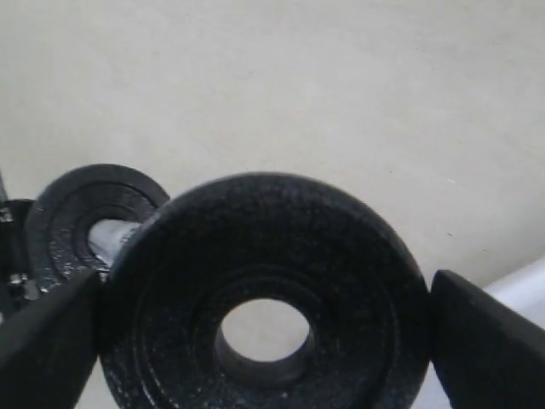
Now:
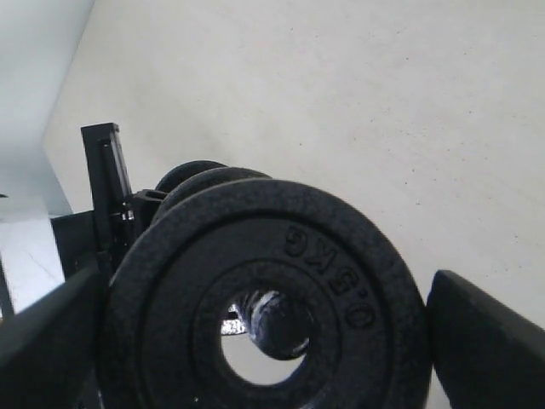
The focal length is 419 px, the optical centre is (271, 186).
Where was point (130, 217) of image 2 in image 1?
[9, 220]
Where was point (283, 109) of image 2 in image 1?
[158, 129]
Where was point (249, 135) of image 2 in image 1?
[128, 155]
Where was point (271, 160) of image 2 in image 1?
[150, 175]
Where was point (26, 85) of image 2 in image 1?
out of view
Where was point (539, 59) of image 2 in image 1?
[344, 77]
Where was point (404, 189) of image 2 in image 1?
hidden
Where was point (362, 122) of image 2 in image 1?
[225, 134]
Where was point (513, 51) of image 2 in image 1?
[327, 72]
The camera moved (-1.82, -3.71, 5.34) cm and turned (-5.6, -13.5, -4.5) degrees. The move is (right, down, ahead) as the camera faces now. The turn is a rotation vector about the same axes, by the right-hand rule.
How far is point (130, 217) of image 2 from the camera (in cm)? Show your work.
Match in image 1: (9, 220)
Lens distortion: small
Without the rotation = (9, 220) rotated by (5.6, 13.5, 4.5) degrees = (131, 163)
Shift in y = 163 - 217 = -54 px
Pixels from centre = 163 - 186 = -23 px
Depth = (focal length * move down - pixels from centre * move ahead) / shift = (419 * (-3.71) - (-23) * 5.34) / (-54) = (-1554.49 - (-122.82)) / (-54) = -1431.67 / (-54) = 26.5 cm
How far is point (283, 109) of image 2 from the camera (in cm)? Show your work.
Match in image 1: (158, 129)
Lens distortion: small
Without the rotation = (158, 129) rotated by (5.6, 13.5, 4.5) degrees = (264, 84)
Shift in y = 84 - 109 = -25 px
Pixels from centre = 84 - 186 = -102 px
Depth = (focal length * move down - pixels from centre * move ahead) / shift = (419 * (-3.71) - (-102) * 5.34) / (-25) = (-1554.49 - (-544.68)) / (-25) = -1009.81 / (-25) = 40.4 cm
